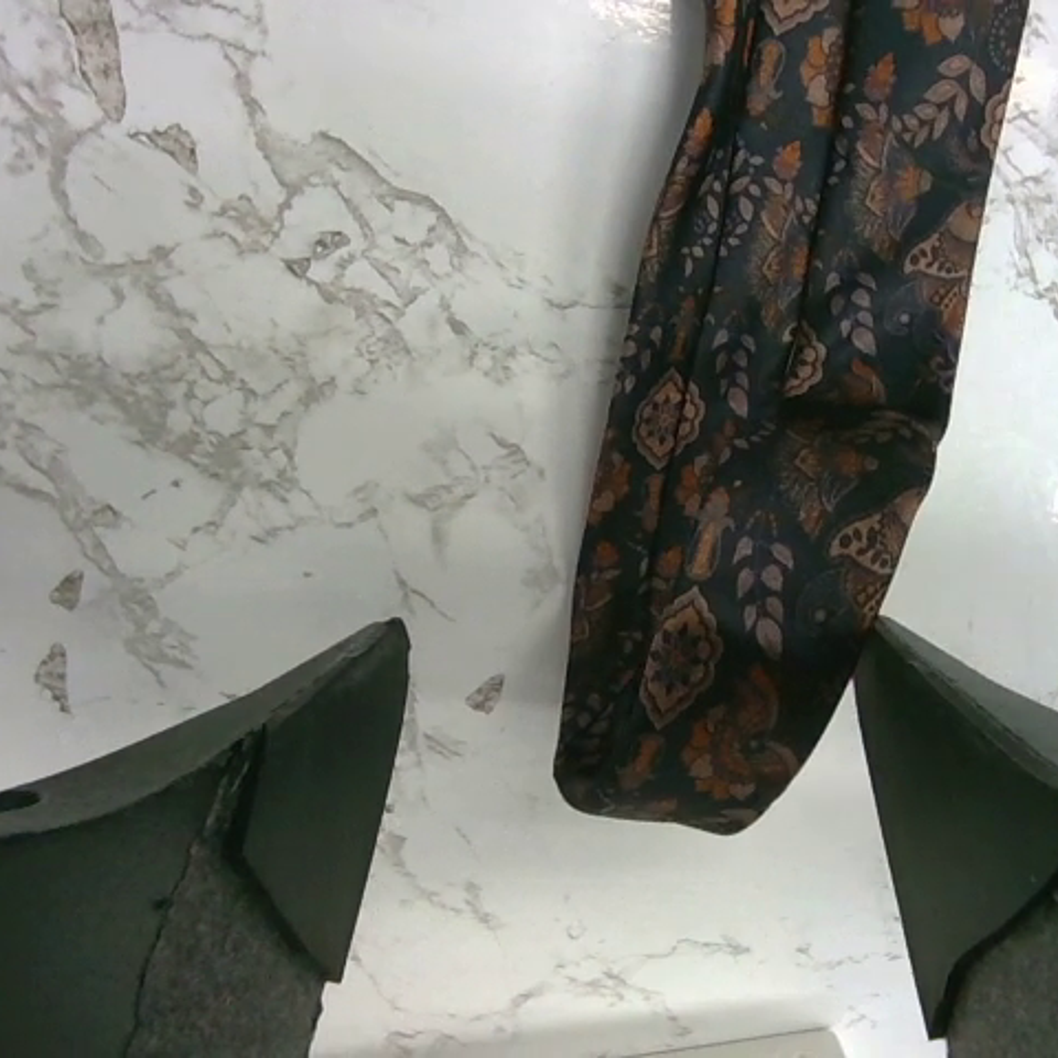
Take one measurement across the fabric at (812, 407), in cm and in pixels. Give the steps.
Physical size ≈ 6.5 cm
Opposite edges: (620, 367), (940, 435)
Apparent size = √((940 - 620)² + (435 - 367)²) = 327 px
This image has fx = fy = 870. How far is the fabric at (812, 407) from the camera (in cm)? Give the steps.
Distance = focal length × physical size / apparent size = 870 × 6.5 / 327 = 17.3 cm
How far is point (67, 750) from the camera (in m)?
0.189
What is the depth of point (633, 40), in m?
0.164
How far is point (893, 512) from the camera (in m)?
0.152
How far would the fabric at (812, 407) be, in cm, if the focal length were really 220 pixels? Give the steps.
Distance = focal length × physical size / apparent size = 220 × 6.5 / 327 = 4.4 cm
